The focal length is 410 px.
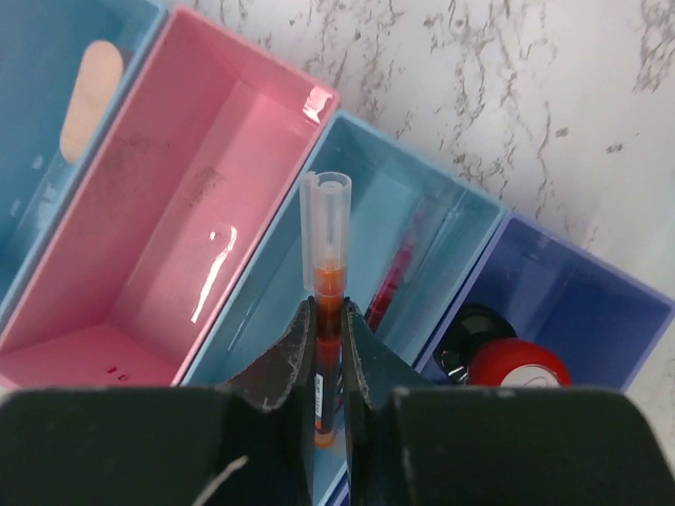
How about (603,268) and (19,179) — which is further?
(19,179)

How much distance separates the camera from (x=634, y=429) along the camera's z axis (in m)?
0.032

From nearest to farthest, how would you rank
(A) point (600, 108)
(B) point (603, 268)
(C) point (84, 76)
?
1. (B) point (603, 268)
2. (C) point (84, 76)
3. (A) point (600, 108)

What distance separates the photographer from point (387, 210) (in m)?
0.222

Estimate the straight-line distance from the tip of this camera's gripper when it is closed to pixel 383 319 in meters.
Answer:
0.077

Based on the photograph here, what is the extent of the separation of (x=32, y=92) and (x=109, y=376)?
143 millimetres

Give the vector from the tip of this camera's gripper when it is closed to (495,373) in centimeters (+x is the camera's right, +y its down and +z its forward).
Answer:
(6.1, 2.3, 0.2)

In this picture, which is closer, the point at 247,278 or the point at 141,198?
the point at 247,278

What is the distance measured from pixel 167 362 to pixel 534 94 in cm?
24.8

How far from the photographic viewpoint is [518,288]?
221mm

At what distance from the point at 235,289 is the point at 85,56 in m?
0.132

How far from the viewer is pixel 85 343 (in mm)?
208

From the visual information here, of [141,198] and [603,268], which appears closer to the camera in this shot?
[603,268]

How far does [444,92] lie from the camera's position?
221 millimetres

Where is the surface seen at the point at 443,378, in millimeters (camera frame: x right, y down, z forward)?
(59, 68, 224)

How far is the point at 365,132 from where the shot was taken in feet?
0.510

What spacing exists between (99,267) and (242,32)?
0.146 m

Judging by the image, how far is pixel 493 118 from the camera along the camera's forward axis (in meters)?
0.220

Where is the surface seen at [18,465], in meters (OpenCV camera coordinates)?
(-0.024, 0.016, 0.030)

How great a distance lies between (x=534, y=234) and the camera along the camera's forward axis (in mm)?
161

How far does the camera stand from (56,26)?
194 mm

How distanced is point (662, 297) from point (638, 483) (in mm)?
156

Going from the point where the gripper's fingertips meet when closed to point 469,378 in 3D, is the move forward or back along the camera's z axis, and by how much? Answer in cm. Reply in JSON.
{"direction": "forward", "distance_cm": 2.3}

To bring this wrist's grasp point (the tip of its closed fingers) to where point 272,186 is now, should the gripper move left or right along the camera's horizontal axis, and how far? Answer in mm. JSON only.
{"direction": "left", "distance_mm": 32}

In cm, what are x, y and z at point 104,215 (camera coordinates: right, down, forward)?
(-10.2, -1.7, 18.1)

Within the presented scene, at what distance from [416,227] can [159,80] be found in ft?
0.454

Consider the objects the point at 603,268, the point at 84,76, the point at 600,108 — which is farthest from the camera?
the point at 600,108
